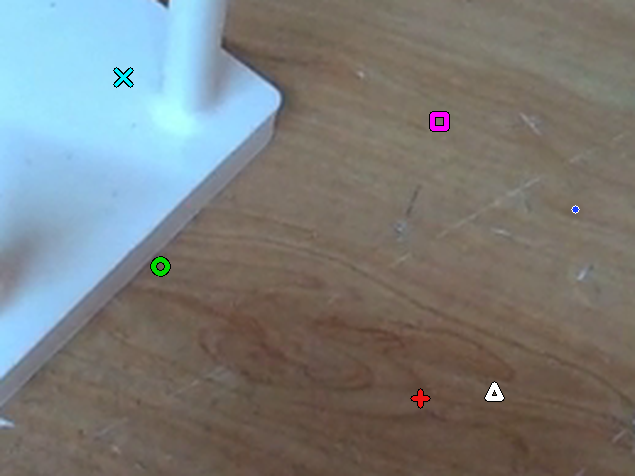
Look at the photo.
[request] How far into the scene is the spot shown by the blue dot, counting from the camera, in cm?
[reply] Its depth is about 29.0 cm.
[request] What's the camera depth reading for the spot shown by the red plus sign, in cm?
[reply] Roughly 25.4 cm.
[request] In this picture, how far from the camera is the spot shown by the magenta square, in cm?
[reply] Roughly 29.6 cm.
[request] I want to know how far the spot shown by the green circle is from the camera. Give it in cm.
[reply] 25.8 cm or so.
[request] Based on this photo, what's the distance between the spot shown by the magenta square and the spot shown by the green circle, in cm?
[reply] approx 9.5 cm
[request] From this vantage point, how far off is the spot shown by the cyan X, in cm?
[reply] It's roughly 26.5 cm from the lens.
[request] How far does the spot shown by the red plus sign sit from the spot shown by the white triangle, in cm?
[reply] Just about 2.0 cm.
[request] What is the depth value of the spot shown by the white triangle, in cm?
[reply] Approximately 25.9 cm.
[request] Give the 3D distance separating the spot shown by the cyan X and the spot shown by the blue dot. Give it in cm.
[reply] Around 13.2 cm, point to point.
